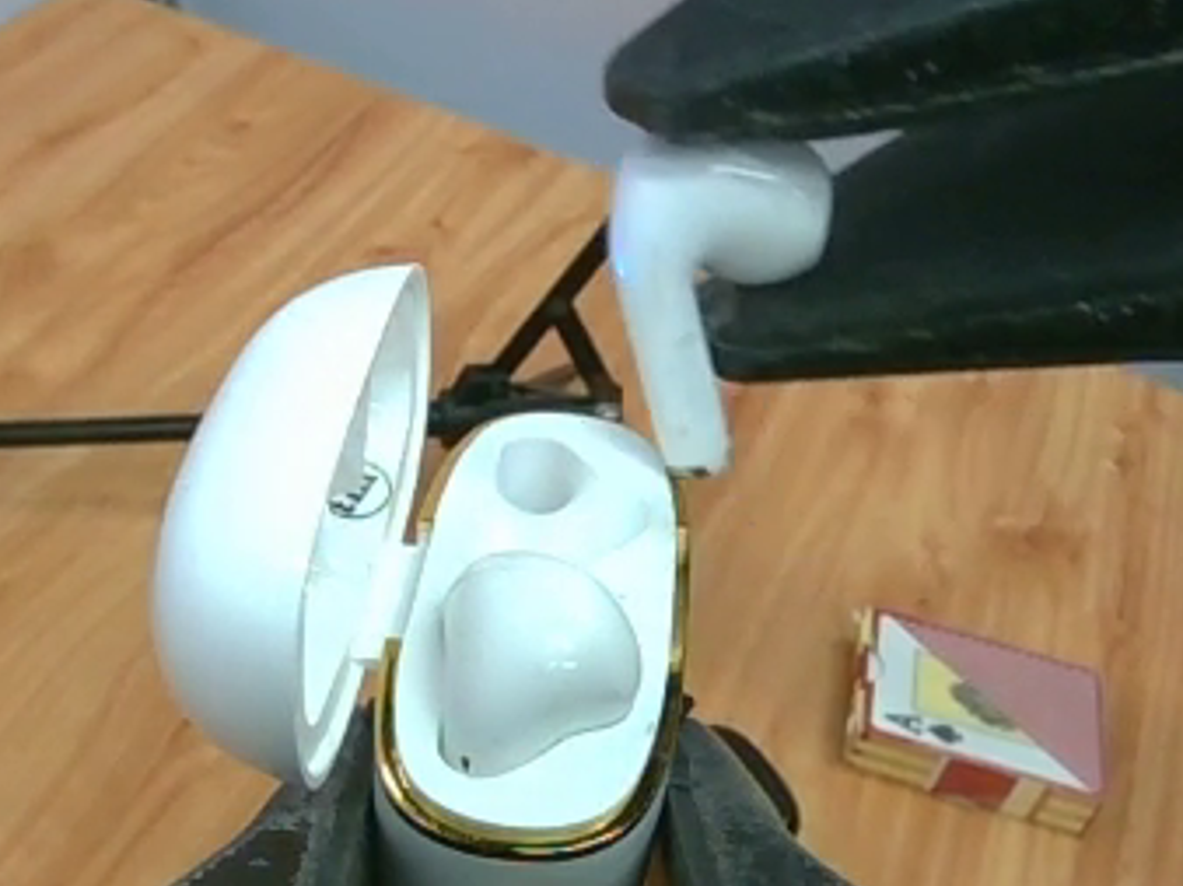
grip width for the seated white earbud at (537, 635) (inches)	0.6
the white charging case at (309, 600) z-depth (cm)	11.0
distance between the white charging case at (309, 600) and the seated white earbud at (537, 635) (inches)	0.7
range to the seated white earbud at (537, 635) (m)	0.109
